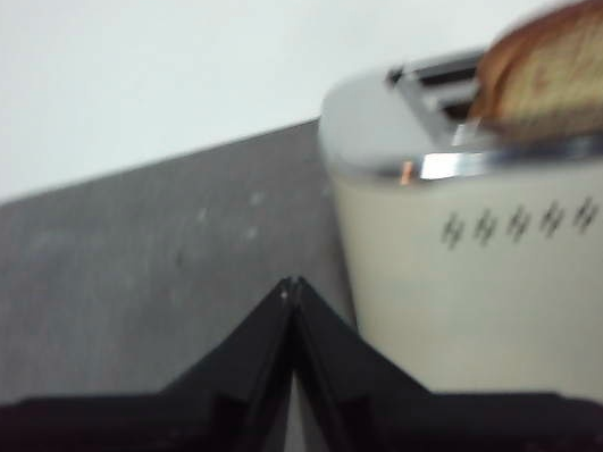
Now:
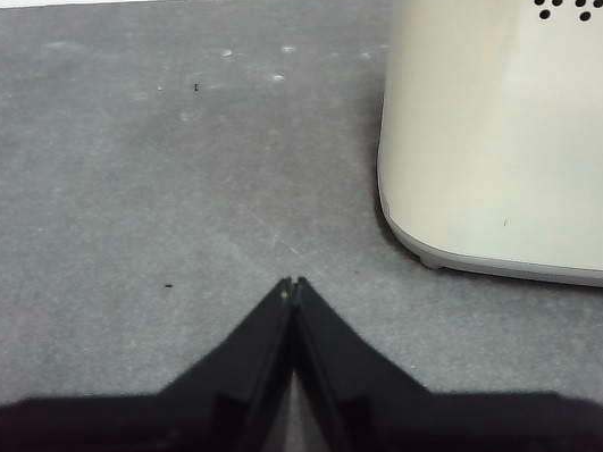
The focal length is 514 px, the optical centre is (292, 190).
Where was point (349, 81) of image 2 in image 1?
[316, 223]
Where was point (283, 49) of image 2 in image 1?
[252, 200]
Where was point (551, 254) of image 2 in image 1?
hidden
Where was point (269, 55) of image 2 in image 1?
[240, 208]
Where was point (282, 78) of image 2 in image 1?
[256, 234]
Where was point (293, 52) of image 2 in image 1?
[261, 202]
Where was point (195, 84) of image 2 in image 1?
[178, 256]
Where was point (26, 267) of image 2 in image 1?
out of view
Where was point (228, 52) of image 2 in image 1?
[203, 214]
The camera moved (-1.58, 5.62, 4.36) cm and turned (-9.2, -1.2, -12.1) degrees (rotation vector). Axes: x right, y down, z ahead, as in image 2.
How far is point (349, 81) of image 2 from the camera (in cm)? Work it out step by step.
Same point in image 1: (316, 223)
Lens distortion: small
Without the rotation = (316, 223) rotated by (9.2, 1.2, 12.1) degrees = (328, 146)
Parallax in y = 146 - 81 = 65 px
Pixels from centre = 146 - 190 = -44 px
Depth = (focal length × move down - pixels from centre × move ahead) / parallax = (514 × 5.62 - (-44) × 4.36) / 65 = (2888.68 - (-191.84)) / 65 = 3080.52 / 65 = 47.4 cm
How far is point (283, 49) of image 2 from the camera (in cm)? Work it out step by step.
Same point in image 1: (252, 200)
Lens distortion: small
Without the rotation = (252, 200) rotated by (9.2, 1.2, 12.1) degrees = (270, 110)
Parallax in y = 110 - 49 = 61 px
Pixels from centre = 110 - 190 = -80 px
Depth = (focal length × move down - pixels from centre × move ahead) / parallax = (514 × 5.62 - (-80) × 4.36) / 61 = (2888.68 - (-348.8)) / 61 = 3237.48 / 61 = 53.1 cm
